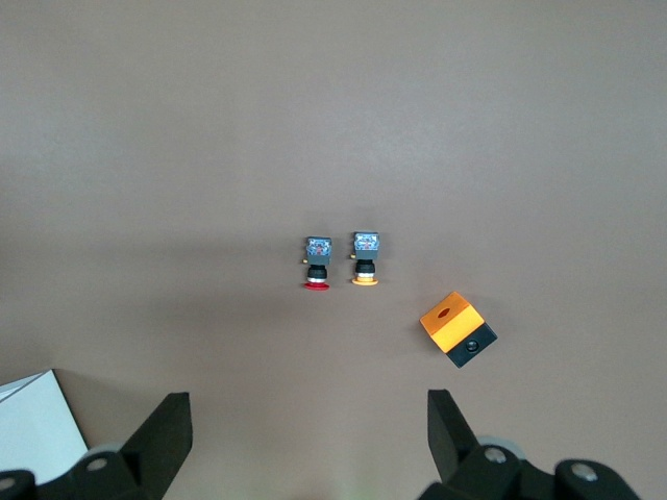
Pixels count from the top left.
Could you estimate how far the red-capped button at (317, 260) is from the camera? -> 587 mm
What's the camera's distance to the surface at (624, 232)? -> 613 mm
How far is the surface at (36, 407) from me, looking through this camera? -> 580 mm
